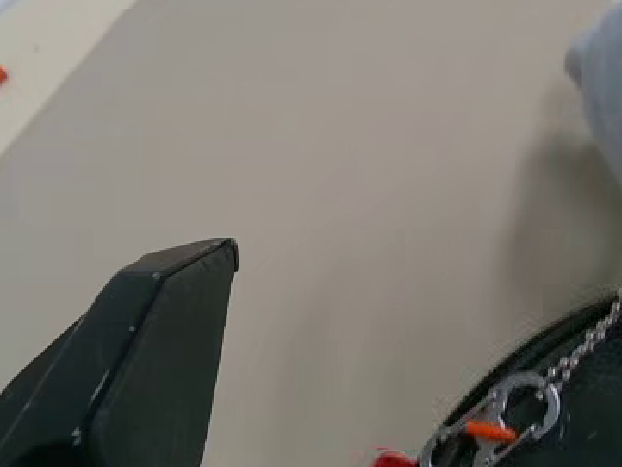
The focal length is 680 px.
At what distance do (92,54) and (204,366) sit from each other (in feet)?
1.28

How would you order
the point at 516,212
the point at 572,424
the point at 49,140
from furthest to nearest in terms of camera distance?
the point at 49,140 → the point at 516,212 → the point at 572,424

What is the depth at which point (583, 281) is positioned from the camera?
0.578 feet

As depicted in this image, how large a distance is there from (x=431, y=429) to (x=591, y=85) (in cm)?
9.5

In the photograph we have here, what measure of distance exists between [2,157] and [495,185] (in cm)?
30.3

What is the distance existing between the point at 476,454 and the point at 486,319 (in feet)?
0.13

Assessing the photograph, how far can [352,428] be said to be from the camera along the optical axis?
184 mm

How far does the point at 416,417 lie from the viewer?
17.7cm

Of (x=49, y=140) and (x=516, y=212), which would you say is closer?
(x=516, y=212)

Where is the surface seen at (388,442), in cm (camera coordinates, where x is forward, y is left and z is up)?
(17.7, -2.0, -5.4)

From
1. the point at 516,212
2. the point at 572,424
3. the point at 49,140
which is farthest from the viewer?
the point at 49,140

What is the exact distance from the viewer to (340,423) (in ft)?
0.61

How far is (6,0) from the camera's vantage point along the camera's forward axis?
1.926 ft

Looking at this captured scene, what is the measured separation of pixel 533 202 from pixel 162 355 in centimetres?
15.3

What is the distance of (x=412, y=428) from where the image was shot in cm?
17.6

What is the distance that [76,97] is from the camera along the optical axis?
40.8 centimetres

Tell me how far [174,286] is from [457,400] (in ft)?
0.37

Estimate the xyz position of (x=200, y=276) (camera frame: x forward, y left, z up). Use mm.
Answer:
(90, 14, -5)

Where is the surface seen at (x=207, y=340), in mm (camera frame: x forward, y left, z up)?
(92, 13, -14)

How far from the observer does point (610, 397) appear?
14.6 cm

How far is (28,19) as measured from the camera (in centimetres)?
53.8

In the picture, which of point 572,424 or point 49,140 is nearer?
point 572,424
